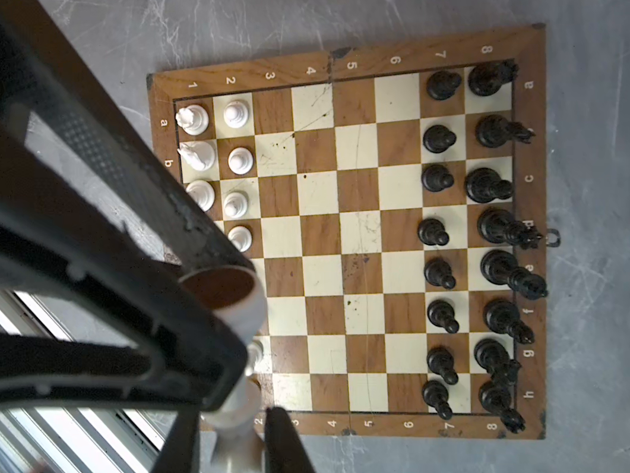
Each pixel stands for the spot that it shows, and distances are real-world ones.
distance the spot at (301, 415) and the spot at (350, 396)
3.6 centimetres
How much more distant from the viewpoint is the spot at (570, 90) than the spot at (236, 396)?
18.9 centimetres
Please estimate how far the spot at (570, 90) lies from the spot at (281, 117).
17.5 centimetres
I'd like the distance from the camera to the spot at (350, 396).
29.1 centimetres
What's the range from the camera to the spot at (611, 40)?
27.1 centimetres
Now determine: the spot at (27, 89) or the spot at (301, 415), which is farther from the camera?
the spot at (301, 415)
